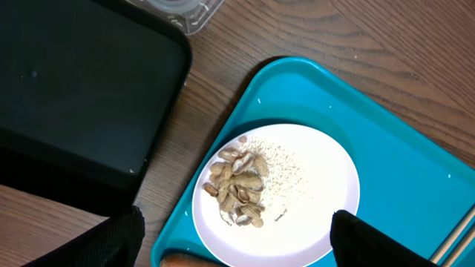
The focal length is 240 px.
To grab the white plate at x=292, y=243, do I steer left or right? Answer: right
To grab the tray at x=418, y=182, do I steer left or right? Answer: right
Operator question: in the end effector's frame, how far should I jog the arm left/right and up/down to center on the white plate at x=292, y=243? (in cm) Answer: right: 6.8 cm, down: 18.0 cm
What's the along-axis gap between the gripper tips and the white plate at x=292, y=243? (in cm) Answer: ~13.7 cm
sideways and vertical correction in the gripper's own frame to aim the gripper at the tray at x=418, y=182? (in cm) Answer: right: 22.5 cm, down: 11.2 cm
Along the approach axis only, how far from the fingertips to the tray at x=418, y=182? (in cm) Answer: ~17.1 cm
